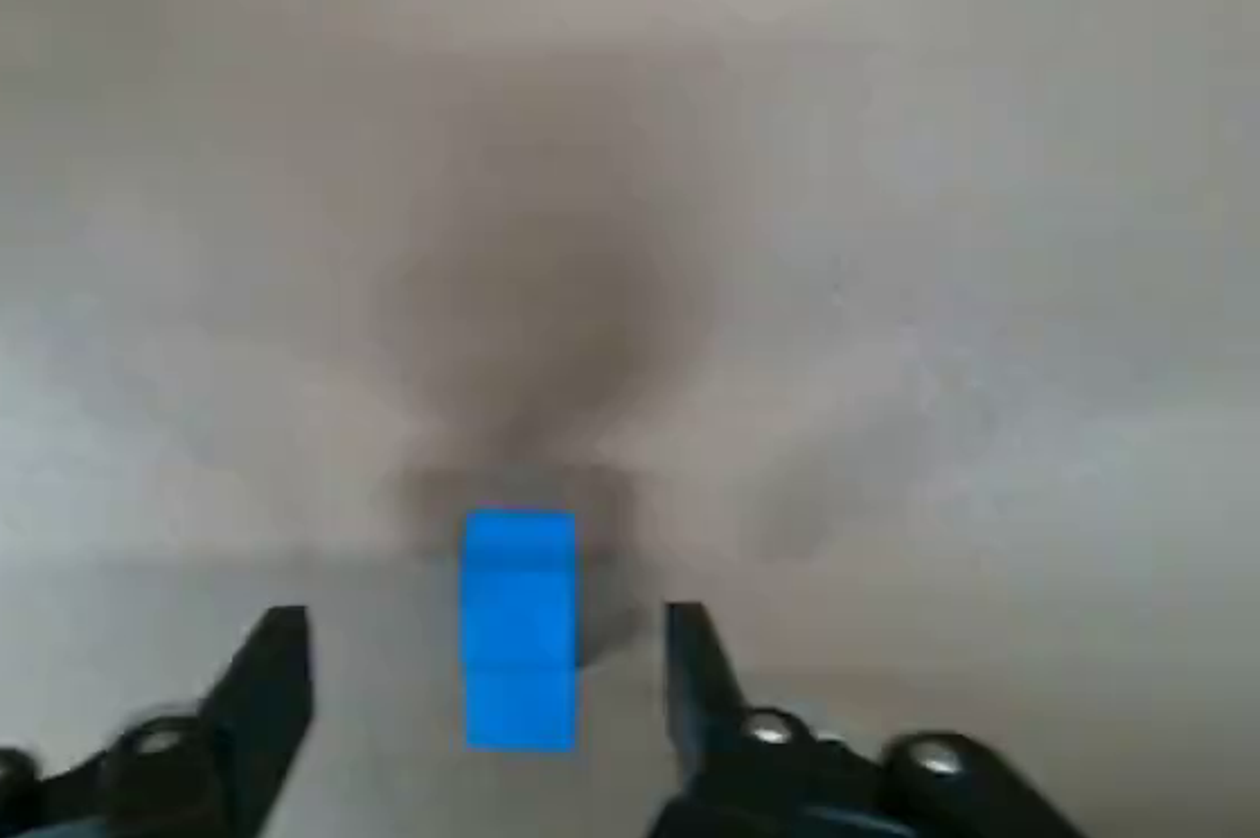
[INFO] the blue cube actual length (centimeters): 4.1
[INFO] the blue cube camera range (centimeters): 13.7
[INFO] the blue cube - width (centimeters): 1.9
